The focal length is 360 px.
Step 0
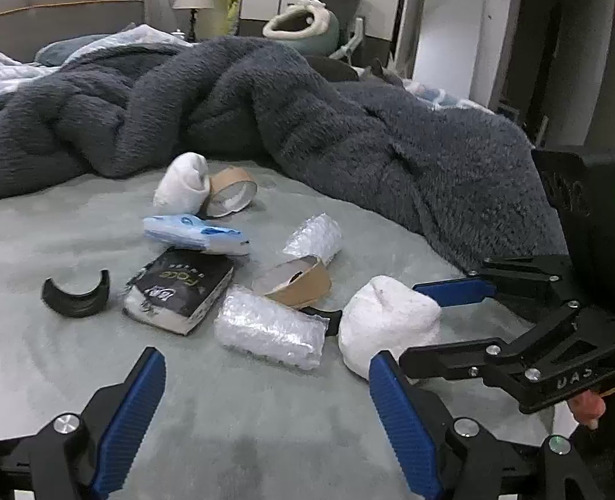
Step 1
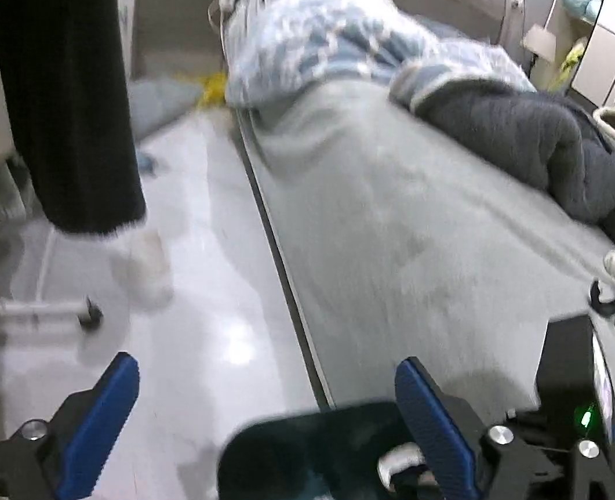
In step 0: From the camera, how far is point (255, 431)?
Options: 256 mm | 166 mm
166 mm

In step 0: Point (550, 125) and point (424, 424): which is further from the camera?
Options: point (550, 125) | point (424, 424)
point (550, 125)

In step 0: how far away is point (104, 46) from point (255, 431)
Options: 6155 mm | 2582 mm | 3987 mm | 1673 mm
1673 mm

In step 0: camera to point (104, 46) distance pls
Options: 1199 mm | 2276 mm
1199 mm

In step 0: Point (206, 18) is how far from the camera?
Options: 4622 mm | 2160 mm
2160 mm

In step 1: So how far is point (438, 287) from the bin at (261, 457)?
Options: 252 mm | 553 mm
252 mm

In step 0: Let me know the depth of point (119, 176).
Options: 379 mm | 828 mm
379 mm

